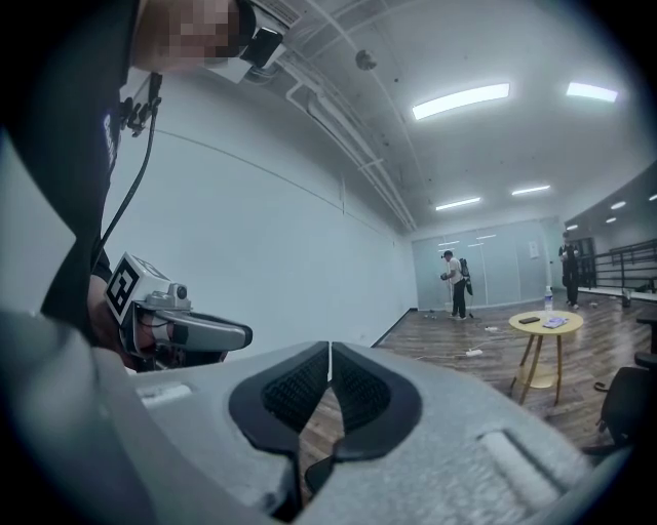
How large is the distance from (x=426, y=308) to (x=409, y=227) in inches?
99.50

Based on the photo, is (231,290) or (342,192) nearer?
(231,290)

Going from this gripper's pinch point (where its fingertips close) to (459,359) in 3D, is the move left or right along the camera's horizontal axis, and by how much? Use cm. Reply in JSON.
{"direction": "right", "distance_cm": 165.7}

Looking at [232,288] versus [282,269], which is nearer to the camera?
[232,288]

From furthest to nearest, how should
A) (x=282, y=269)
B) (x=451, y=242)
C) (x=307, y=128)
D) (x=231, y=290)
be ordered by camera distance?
(x=451, y=242), (x=307, y=128), (x=282, y=269), (x=231, y=290)

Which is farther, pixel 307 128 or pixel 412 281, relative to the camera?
pixel 412 281

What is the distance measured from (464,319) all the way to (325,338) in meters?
3.434

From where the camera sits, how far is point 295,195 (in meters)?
1.390

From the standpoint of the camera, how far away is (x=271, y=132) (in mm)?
1205

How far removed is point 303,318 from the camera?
1299 mm

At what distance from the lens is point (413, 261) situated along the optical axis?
15.117 feet

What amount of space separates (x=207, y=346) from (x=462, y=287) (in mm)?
4476

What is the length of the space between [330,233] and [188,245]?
1.350m

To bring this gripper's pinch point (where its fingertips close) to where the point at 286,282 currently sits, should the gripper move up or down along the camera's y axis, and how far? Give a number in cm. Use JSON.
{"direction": "down", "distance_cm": 9.0}

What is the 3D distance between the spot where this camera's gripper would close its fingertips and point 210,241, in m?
1.026

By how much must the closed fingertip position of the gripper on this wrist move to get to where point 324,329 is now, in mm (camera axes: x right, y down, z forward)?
(-42, 600, 1380)

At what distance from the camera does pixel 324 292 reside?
1.556 meters

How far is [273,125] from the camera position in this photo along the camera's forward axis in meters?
1.223

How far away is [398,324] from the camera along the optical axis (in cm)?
333.2

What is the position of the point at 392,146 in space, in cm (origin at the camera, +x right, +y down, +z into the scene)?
(123.9, -234.6, 248.8)

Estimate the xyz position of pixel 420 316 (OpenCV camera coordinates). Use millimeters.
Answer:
(2476, 1411, 3769)

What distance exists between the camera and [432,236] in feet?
13.964

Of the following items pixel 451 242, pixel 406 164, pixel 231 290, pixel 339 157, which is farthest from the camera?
pixel 451 242

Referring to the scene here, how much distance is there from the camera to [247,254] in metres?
0.993

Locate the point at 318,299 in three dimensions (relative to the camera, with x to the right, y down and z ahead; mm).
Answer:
(-107, 341, 1472)

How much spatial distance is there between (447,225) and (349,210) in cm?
377.2

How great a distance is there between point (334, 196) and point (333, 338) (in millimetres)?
1721
